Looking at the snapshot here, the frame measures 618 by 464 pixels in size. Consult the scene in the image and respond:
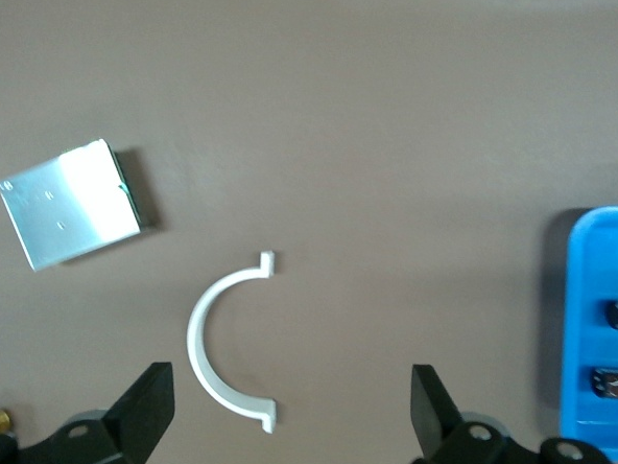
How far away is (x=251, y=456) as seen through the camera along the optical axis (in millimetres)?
475

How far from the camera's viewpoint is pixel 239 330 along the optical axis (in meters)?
0.461

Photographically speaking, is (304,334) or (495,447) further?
(304,334)

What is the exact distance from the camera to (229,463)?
478 millimetres

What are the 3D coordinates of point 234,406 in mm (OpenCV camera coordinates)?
(-82, 192, 446)

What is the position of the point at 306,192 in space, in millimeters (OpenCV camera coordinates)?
(-3, -42, 440)

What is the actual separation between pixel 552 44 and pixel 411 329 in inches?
12.98

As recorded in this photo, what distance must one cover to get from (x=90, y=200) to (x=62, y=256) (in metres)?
0.070

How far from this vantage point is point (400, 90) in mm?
421

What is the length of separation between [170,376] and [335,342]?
0.319m

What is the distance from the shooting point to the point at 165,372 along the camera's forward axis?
0.146m

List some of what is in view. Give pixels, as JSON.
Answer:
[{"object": "white half-ring", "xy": [197, 347]}]

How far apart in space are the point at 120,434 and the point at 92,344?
42.4cm

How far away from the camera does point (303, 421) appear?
1.524 ft

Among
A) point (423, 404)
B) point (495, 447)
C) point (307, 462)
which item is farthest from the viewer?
point (307, 462)

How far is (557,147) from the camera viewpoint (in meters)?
0.412

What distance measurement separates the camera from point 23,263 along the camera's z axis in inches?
18.80

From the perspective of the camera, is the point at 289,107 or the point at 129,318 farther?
the point at 129,318
